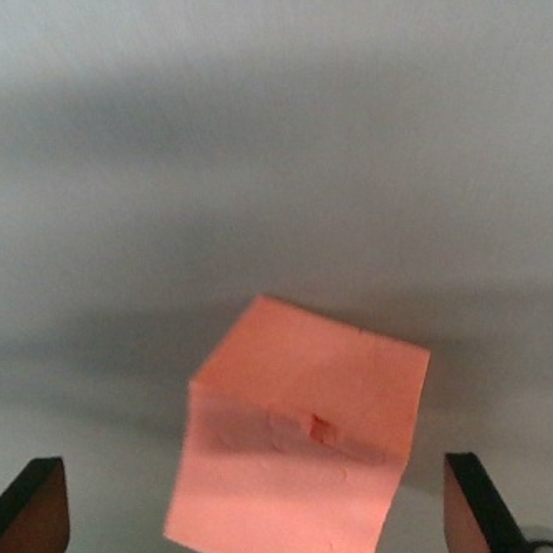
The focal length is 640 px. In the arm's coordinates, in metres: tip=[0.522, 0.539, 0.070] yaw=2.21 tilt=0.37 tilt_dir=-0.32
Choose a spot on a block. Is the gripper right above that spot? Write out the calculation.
Block: pixel (303, 403)
Going straight down, the gripper lands at: (275, 431)
Offset right in the picture ≈ 0.006 m
Offset up in the picture ≈ 0.006 m
Picture right, in the arm's axes = (cos(yaw), sin(yaw)) = (cos(2.21), sin(2.21)) = (-0.597, 0.803)
Picture up, in the arm's axes = (-sin(yaw), cos(yaw)) = (-0.803, -0.597)
Move = offset right × picture right + offset up × picture up = 0.006 × (-0.597, 0.803) + 0.006 × (-0.803, -0.597) = (-0.008, 0.001) m
Goal = tip + move = (0.522, 0.539) + (-0.008, 0.001) = (0.514, 0.540) m
Length of the move = √((-0.008)² + 0.001²) = 0.008 m
Lined up (within 0.02 m)? 0.008 < 0.02, so yes
